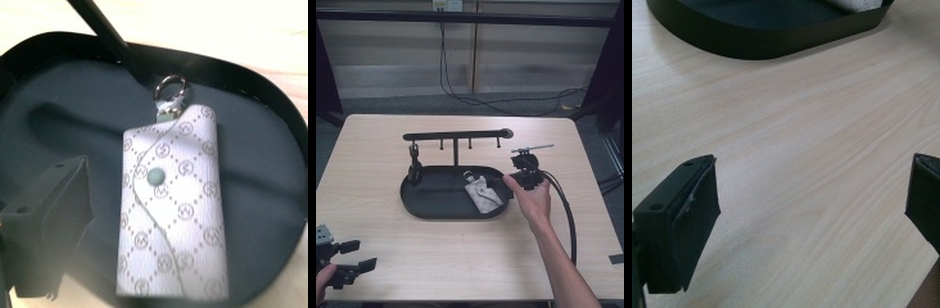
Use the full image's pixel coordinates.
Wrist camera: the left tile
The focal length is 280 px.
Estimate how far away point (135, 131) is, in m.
0.180
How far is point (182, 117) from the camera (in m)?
0.170
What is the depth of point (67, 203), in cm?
8.0
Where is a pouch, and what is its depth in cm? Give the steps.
Pixel: (173, 212)
Endpoints: (122, 202), (221, 202)
Span in the image = 221 - 122 = 99 px
Real span ≈ 5.7 cm
Distance from the camera = focal length × real span / span in the image = 280 × 5.7 / 99 = 16.1 cm
